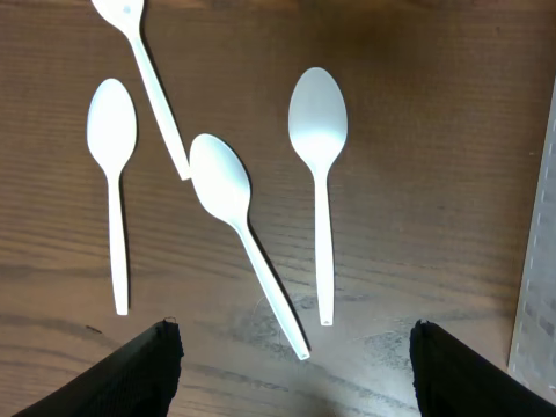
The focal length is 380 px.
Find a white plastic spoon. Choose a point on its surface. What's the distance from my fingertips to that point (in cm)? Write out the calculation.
Where the fingertips would meet: at (287, 342), depth ≈ 9.5 cm
White plastic spoon: at (111, 116), depth ≈ 26.1 cm
Forward = object depth - fingertip depth = 26.1 - 9.5 = 16.6 cm
Right of the fingertips ≈ -12.4 cm
Down from the fingertips ≈ -9.8 cm
Straight-line distance = √(forward² + right² + down²) = √(16.6² + (-12.4)² + (-9.8)²) = 22.9 cm
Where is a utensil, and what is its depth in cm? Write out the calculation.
Location: (317, 115)
Edge pixels: (317, 68), (317, 298)
Apparent span = 298 - 68 = 230 px
Actual span ≈ 15.1 cm
Distance from the camera = focal length × actual span / apparent span = 380 × 15.1 / 230 = 24.9 cm
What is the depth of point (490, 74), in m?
0.225
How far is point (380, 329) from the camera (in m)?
0.253
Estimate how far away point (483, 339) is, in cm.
24.4
